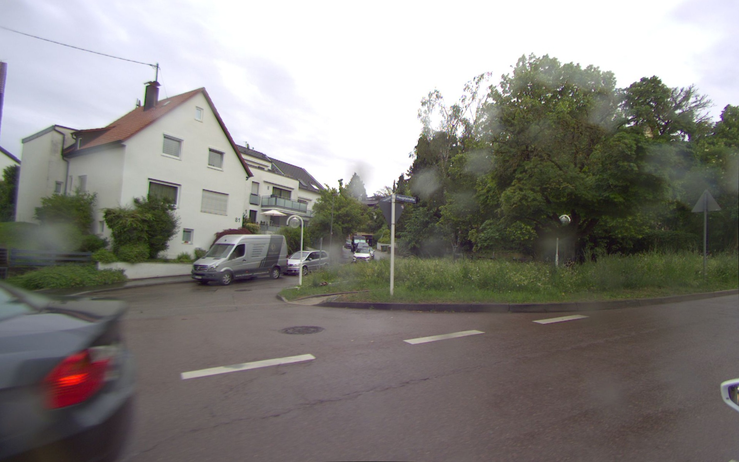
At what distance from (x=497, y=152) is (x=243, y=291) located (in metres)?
10.8

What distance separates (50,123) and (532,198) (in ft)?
96.3

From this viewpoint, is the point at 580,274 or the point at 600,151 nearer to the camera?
the point at 600,151

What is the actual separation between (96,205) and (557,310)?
2484 cm

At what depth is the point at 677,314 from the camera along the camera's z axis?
7.70m

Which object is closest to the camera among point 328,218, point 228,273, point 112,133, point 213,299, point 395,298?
point 395,298

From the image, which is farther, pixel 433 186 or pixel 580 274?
pixel 433 186

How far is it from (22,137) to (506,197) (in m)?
35.6

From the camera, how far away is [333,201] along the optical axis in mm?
40234

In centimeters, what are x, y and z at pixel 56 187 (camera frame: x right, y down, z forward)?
(-2096, -294, 2518)

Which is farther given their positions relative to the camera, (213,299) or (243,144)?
(243,144)

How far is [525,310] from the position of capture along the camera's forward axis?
8.11 m

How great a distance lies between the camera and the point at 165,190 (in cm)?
2172

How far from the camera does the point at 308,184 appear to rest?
52067 millimetres

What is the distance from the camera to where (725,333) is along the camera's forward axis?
6.11 m

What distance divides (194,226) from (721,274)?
26.4 metres

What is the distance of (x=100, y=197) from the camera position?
2217 cm

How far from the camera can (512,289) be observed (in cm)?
893

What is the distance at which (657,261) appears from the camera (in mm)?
12099

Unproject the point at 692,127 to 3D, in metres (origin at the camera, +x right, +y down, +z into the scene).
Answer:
(9.46, -3.02, 11.20)

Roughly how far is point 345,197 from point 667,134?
106ft

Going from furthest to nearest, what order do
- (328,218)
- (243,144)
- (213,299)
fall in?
(243,144), (328,218), (213,299)

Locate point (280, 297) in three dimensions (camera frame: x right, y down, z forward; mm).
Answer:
(-3098, 2053, 12726)
